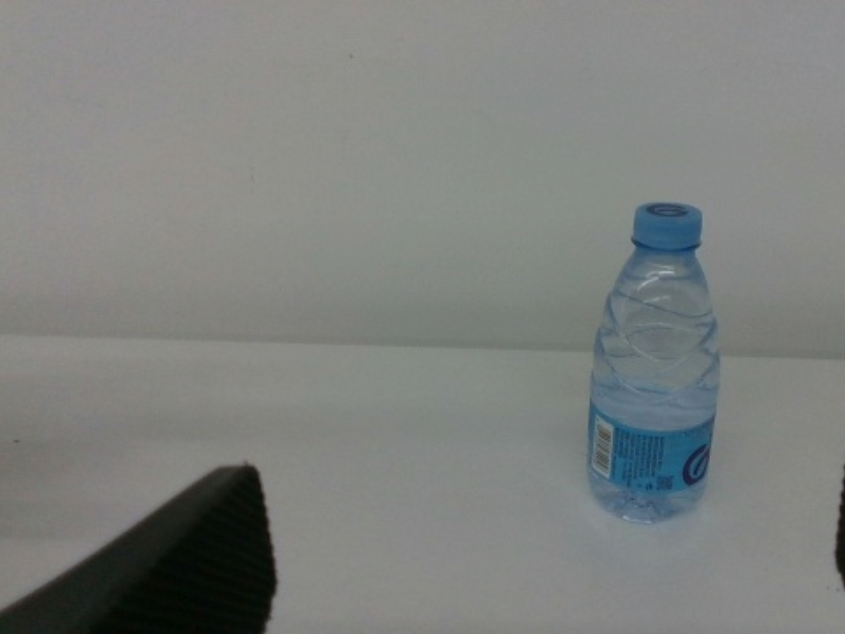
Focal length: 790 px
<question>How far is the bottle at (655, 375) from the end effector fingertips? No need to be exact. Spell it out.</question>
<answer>Twenty-six centimetres</answer>
